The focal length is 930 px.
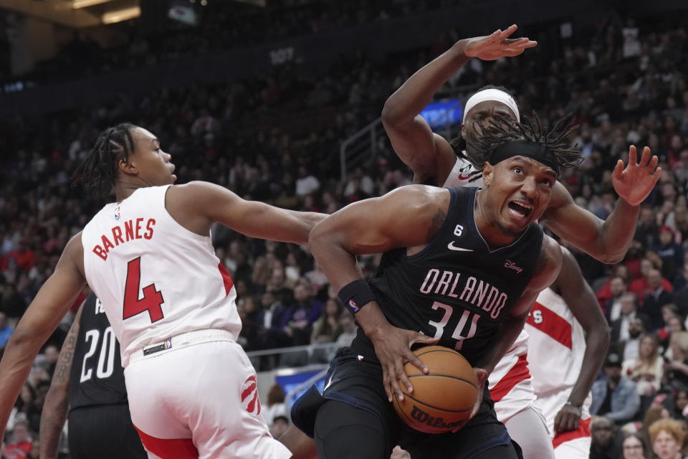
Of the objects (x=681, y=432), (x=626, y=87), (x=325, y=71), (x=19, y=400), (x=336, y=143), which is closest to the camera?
(x=681, y=432)

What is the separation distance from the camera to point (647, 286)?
1057cm

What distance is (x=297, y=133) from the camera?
22.0 m

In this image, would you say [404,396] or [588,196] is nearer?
[404,396]

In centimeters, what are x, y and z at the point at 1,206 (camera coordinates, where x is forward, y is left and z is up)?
(2273, 840, 57)

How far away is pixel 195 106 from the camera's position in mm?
24516

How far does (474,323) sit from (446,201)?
49 cm

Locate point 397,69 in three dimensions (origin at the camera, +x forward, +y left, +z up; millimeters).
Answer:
(22031, -1267, 3784)

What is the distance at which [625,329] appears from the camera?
9.87 metres

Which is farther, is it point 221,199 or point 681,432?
point 681,432

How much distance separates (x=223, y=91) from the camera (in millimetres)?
24734

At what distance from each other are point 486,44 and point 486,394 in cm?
143

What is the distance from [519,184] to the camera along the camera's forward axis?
11.4 feet

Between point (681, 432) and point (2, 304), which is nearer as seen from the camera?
point (681, 432)

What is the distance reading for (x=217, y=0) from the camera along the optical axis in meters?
28.7

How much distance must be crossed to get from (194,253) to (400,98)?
1.14 m

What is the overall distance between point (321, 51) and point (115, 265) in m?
20.5

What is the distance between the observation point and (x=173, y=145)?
22672 millimetres

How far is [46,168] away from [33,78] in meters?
5.53

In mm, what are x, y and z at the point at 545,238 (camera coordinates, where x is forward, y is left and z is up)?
(3865, -837, -37)

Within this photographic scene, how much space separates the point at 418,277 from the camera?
3.52 m

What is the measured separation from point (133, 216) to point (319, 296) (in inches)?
371

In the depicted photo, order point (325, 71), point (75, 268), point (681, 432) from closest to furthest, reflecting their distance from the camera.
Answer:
point (75, 268)
point (681, 432)
point (325, 71)
